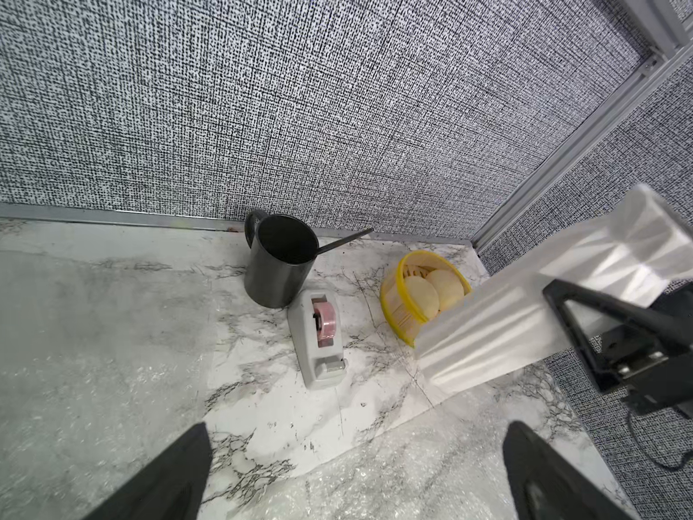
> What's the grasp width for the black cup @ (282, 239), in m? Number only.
0.082
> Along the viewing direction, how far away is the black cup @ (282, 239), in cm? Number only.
39.9
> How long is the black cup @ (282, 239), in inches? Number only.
4.6
